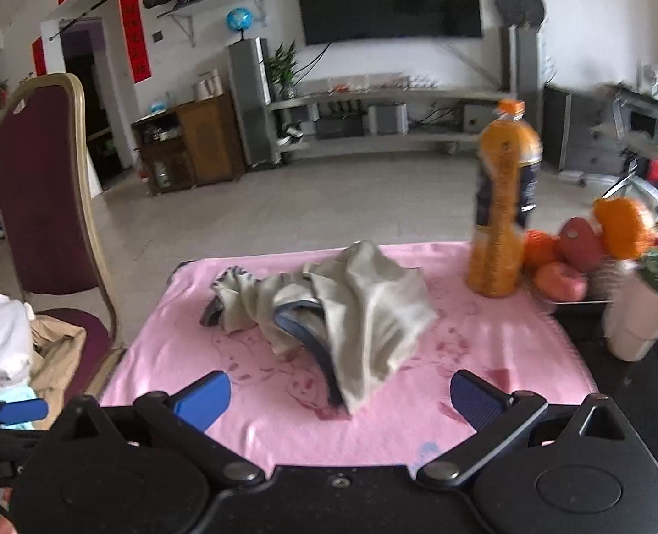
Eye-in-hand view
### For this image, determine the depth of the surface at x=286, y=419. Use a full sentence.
The surface at x=286, y=419 has a depth from the camera of 0.364 m.

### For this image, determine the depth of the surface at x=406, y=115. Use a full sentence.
The surface at x=406, y=115 has a depth from the camera of 2.043 m.

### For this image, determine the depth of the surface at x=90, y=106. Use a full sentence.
The surface at x=90, y=106 has a depth from the camera of 2.711 m.

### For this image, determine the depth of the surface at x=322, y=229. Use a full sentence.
The surface at x=322, y=229 has a depth from the camera of 1.543 m.

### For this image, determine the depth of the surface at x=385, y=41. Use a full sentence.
The surface at x=385, y=41 has a depth from the camera of 1.916 m.

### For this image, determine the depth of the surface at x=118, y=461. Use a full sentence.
The surface at x=118, y=461 has a depth from the camera of 0.049 m.

